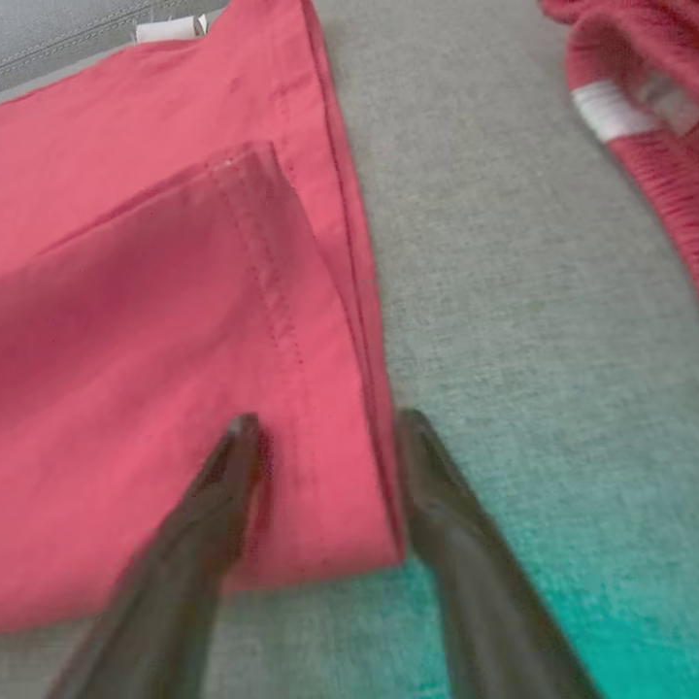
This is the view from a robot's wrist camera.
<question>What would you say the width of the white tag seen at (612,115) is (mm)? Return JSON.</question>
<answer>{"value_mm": 11}</answer>
